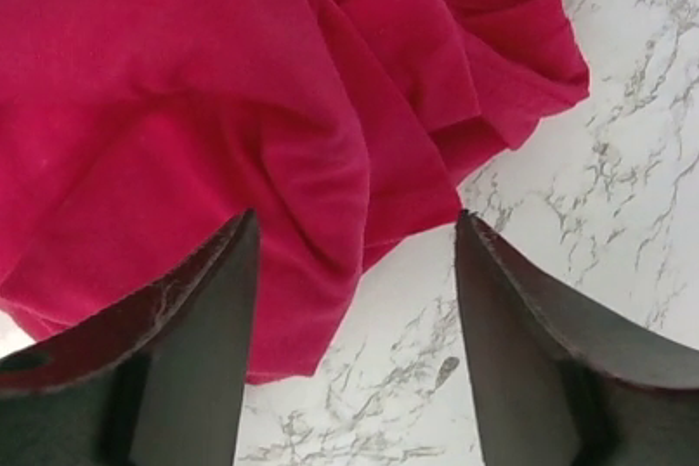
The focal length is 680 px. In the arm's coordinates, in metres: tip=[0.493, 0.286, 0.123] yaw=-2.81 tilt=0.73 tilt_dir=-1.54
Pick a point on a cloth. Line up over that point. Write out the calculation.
Cloth: pixel (103, 35)
Going straight down, the gripper lands at: (323, 191)
Gap right in the picture ≈ -0.052 m
Gap up in the picture ≈ 0.041 m
Picture right, in the arm's axes = (cos(yaw), sin(yaw)) = (cos(-2.81), sin(-2.81)) = (-0.946, -0.326)
Picture up, in the arm's axes = (-sin(yaw), cos(yaw)) = (0.326, -0.946)
Move = gap right * picture right + gap up * picture up = -0.052 * (-0.946, -0.326) + 0.041 * (0.326, -0.946) = (0.063, -0.022) m
Target = tip + move = (0.493, 0.286) + (0.063, -0.022) = (0.556, 0.264) m
Length of the move = sqrt(0.063^2 + (-0.022)^2) = 0.067 m
Lined up already (within 0.02 m)? 0.067 >= 0.02, so no
